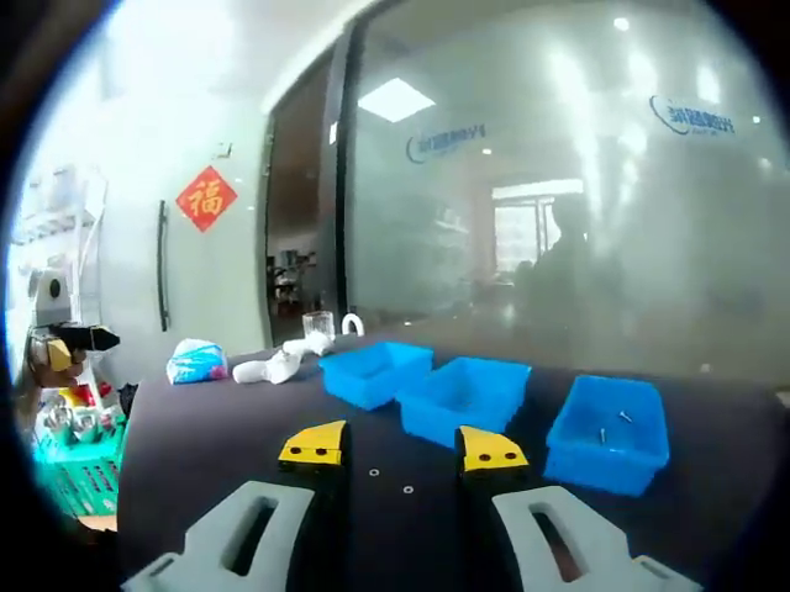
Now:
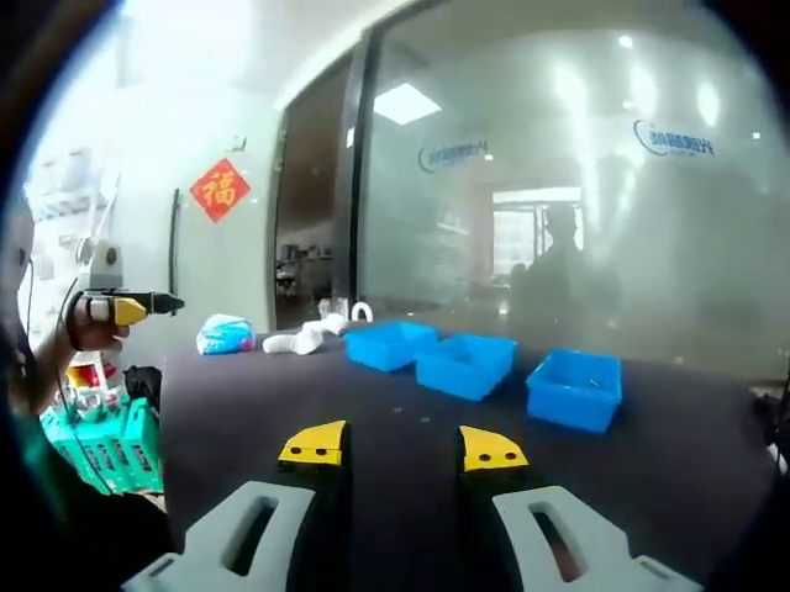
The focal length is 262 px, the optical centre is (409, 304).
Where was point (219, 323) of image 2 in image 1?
[188, 349]
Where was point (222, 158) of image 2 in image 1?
[207, 166]
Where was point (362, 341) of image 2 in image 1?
[338, 371]
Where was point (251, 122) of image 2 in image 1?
[236, 128]
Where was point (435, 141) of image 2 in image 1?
[424, 130]
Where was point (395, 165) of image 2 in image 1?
[382, 161]
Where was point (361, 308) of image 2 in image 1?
[351, 321]
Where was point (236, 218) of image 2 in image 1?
[224, 227]
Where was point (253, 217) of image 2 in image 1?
[242, 225]
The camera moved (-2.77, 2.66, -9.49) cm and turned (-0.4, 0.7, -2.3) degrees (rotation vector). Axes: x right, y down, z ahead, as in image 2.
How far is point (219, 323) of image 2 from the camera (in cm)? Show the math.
Same point in image 1: (188, 349)
Lens distortion: too large to triangulate
Estimated depth ≈ 47.3 cm
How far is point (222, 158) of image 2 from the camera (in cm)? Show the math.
Same point in image 1: (207, 166)
Lens distortion: too large to triangulate
Estimated depth ≈ 119.1 cm
